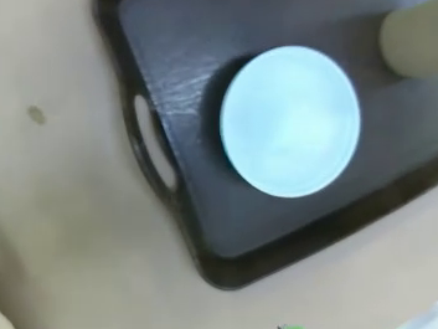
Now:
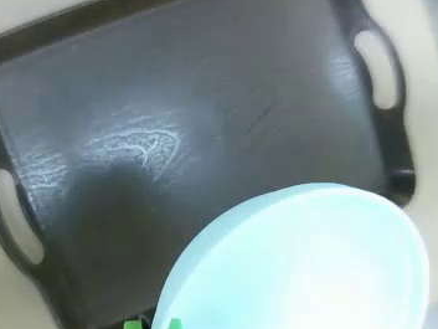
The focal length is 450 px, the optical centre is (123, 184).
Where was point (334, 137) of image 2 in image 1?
[434, 81]
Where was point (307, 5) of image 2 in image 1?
out of view
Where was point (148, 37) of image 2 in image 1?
out of view
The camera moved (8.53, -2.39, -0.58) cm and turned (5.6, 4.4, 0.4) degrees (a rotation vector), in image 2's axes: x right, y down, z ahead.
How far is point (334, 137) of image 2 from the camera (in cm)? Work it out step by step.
Same point in image 1: (434, 81)
Lens distortion: too large to triangulate
Depth ≈ 45.5 cm
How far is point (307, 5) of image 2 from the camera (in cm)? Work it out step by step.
Same point in image 1: out of view, so can't triangulate
Depth ≈ 43.4 cm
